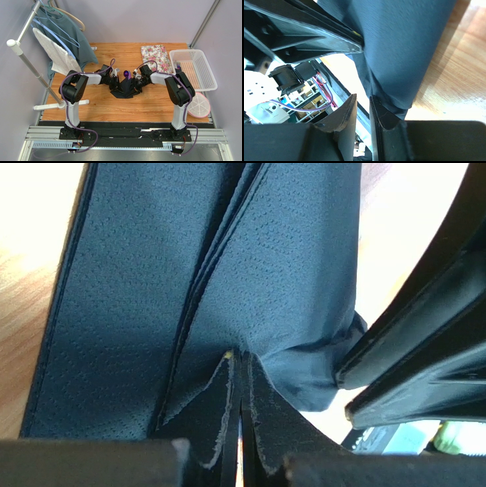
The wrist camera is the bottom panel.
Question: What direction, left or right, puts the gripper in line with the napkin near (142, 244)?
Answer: Left.

